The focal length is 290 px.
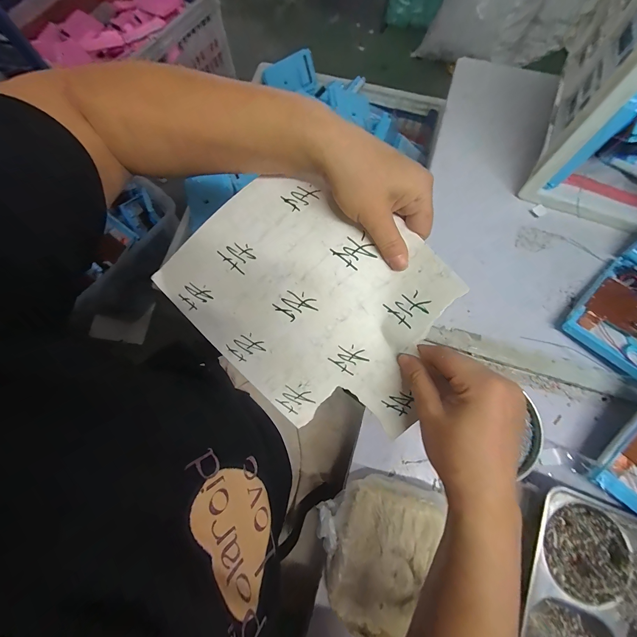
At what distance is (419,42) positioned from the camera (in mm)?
1496

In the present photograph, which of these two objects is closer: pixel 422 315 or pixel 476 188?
pixel 422 315

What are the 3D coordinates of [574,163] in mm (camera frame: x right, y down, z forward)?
(374, -226, 420)

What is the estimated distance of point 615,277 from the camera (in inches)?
17.42

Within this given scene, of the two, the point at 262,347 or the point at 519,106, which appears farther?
the point at 519,106

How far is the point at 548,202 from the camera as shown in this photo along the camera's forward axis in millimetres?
483

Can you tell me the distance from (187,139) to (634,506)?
0.646 m

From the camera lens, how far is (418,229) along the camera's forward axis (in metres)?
0.250

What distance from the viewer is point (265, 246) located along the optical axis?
0.274 metres

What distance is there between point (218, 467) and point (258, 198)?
0.244m

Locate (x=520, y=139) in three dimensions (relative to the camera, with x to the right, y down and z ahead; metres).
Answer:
(0.374, -0.332, 0.531)

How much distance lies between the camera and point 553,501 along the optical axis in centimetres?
34.1

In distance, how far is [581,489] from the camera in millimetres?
358

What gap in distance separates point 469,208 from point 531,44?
64.53 inches

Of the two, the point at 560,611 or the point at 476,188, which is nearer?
the point at 560,611

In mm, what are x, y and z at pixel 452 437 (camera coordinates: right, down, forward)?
(93, 82, 200)

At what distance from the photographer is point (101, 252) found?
0.883 metres

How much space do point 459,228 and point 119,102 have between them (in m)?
0.463

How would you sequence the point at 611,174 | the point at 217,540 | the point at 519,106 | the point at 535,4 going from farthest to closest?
the point at 535,4
the point at 519,106
the point at 611,174
the point at 217,540

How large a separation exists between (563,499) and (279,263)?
43.6cm

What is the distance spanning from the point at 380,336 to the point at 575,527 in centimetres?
33.9

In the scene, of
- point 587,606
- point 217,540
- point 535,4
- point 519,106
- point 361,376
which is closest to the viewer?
point 217,540

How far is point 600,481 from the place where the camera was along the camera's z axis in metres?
0.353
